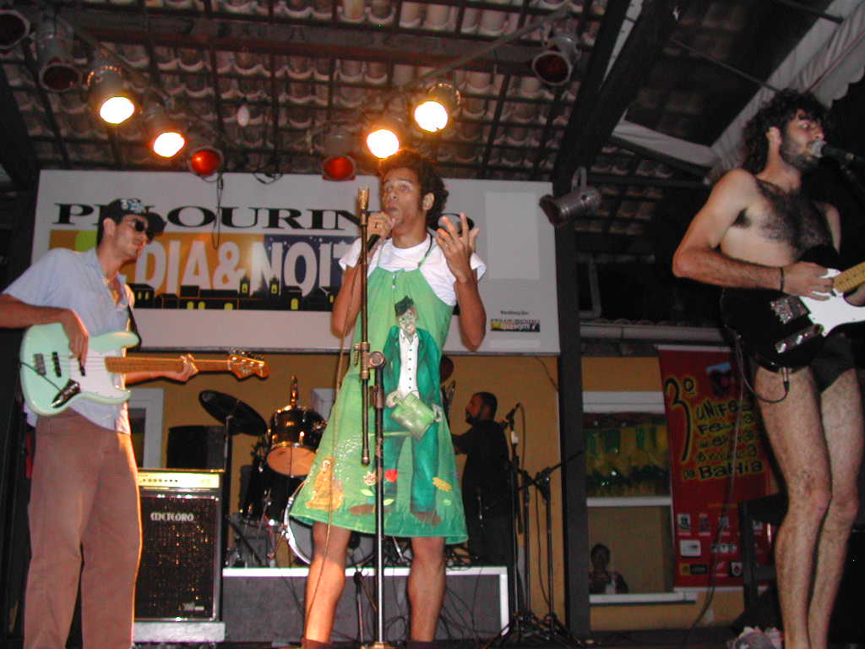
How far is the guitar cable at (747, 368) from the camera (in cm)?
274.9
